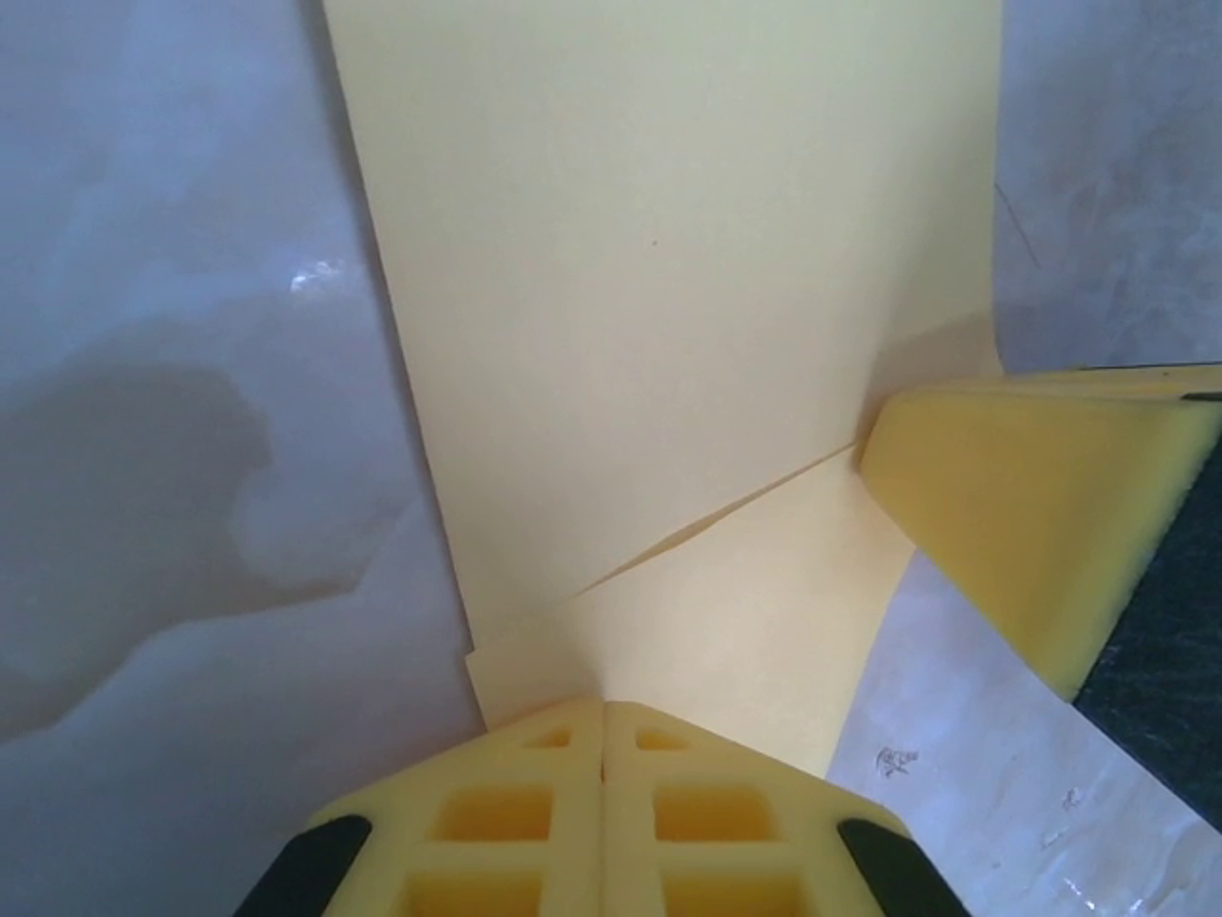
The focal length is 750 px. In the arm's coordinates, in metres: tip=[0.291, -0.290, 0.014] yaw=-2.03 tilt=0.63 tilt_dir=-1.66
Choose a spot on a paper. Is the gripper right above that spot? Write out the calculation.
Paper: at (669, 287)
Spot straight below the gripper: (598, 733)
Error right in the picture ≈ 0.010 m
Error up in the picture ≈ 0.055 m
Picture right, in the arm's axes = (cos(yaw), sin(yaw)) = (cos(-2.03), sin(-2.03)) = (-0.443, -0.896)
Picture up, in the arm's axes = (-sin(yaw), cos(yaw)) = (0.896, -0.443)
Move = error right × picture right + error up × picture up = 0.010 × (-0.443, -0.896) + 0.055 × (0.896, -0.443) = (0.045, -0.033) m
New position = tip + move = (0.291, -0.290) + (0.045, -0.033) = (0.336, -0.323) m
Distance to move = √(0.045² + (-0.033)²) = 0.056 m
Lined up (within 0.02 m)? 0.056 ≥ 0.02, so no
